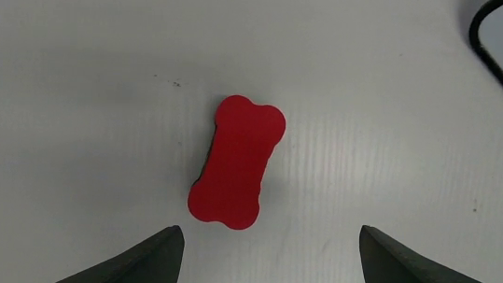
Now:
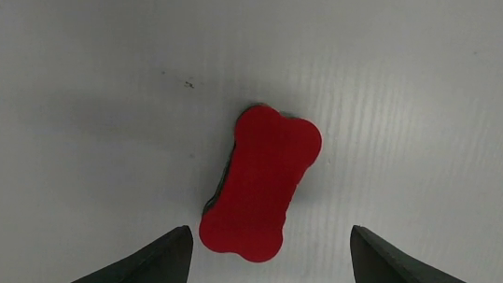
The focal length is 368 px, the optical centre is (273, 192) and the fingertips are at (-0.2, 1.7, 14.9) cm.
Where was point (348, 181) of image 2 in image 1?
[311, 161]
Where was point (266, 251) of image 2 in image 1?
[246, 219]
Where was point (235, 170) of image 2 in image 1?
[217, 149]
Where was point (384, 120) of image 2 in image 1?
[335, 115]
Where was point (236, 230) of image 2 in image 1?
[219, 200]
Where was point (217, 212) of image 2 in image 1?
[203, 185]
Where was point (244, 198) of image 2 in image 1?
[225, 172]
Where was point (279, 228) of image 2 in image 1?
[256, 197]
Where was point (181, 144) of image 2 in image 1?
[170, 133]
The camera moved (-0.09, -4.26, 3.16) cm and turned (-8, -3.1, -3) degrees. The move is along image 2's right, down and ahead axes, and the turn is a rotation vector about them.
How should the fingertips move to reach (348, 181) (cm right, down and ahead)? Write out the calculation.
Match in image 1: (311, 161)
Lens distortion: small
Without the rotation = (311, 161) rotated by (8, 3.1, 3) degrees = (335, 111)
Disparity in y = 111 - 181 = -70 px
Pixels from centre = 111 - 192 = -81 px
Depth = (focal length * move down - pixels from centre * move ahead) / disparity = (368 * (-4.26) - (-81) * 3.16) / (-70) = (-1567.68 - (-255.96)) / (-70) = -1311.72 / (-70) = 18.7 cm
Right of the camera = (x - centre x) * depth / focal length = (348 - 273) * 18.7 / 368 = 3.8 cm
Down from the camera = (y - centre y) * depth / focal length = (181 - 192) * 18.7 / 368 = -0.6 cm
From the fingertips = (right, down, depth) - fingertips = (3.8, -0.6, 18.7) - (-0.2, 1.7, 14.9) = (4.0, -2.3, 3.8) cm
Would closing now pinch that exact spot? no
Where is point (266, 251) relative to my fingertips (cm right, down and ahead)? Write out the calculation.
Match in image 1: (246, 219)
Lens distortion: small
Without the rotation = (246, 219) rotated by (8, 3.1, 3) degrees = (266, 167)
Disparity in y = 167 - 251 = -84 px
Pixels from centre = 167 - 192 = -25 px
Depth = (focal length * move down - pixels from centre * move ahead) / disparity = (368 * (-4.26) - (-25) * 3.16) / (-84) = (-1567.68 - (-79)) / (-84) = -1488.68 / (-84) = 17.7 cm
Right of the camera = (x - centre x) * depth / focal length = (266 - 273) * 17.7 / 368 = -0.3 cm
Down from the camera = (y - centre y) * depth / focal length = (251 - 192) * 17.7 / 368 = 2.8 cm
From the fingertips = (right, down, depth) - fingertips = (-0.3, 2.8, 17.7) - (-0.2, 1.7, 14.9) = (-0.1, 1.1, 2.8) cm
Would closing now pinch that exact spot? no
